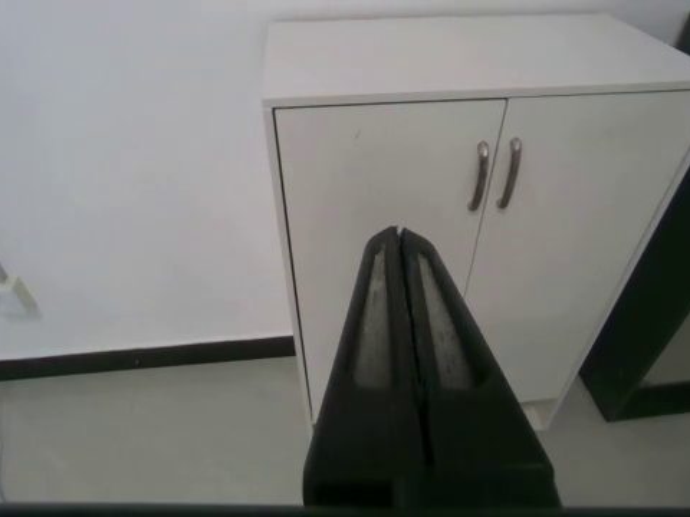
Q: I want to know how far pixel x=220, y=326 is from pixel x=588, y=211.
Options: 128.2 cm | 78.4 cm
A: 78.4 cm
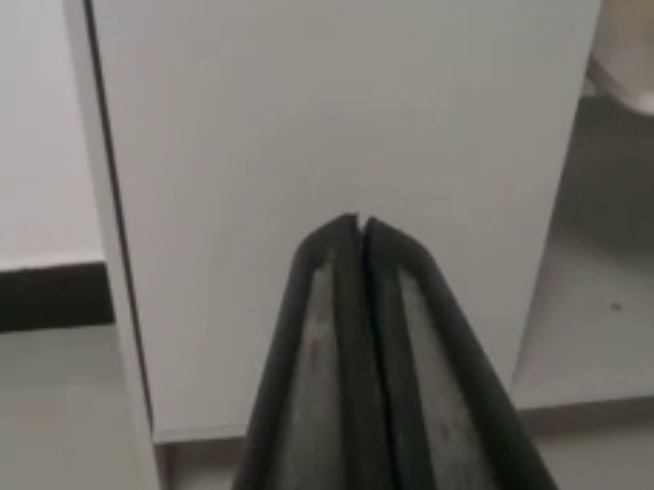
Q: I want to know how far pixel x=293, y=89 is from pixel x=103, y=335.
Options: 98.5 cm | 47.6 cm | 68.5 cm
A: 47.6 cm
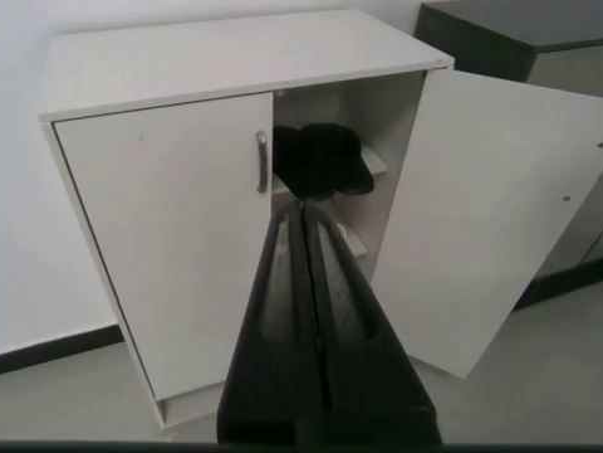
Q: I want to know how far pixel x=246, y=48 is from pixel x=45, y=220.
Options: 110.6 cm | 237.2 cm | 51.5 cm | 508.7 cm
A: 51.5 cm
